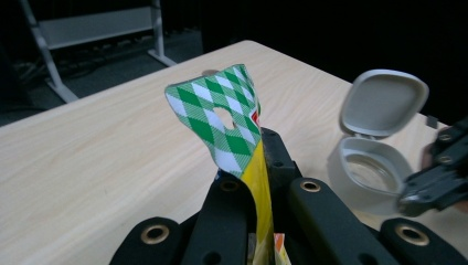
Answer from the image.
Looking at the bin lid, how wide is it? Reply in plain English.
The width of the bin lid is 7.5 cm.
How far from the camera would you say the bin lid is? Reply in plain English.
From the lens, the bin lid is about 24.9 cm away.
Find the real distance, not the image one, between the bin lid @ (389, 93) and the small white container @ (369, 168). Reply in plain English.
The bin lid @ (389, 93) and the small white container @ (369, 168) sit about 9.1 cm from each other.
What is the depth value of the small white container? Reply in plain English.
The camera is separated from the small white container by 28.3 cm.
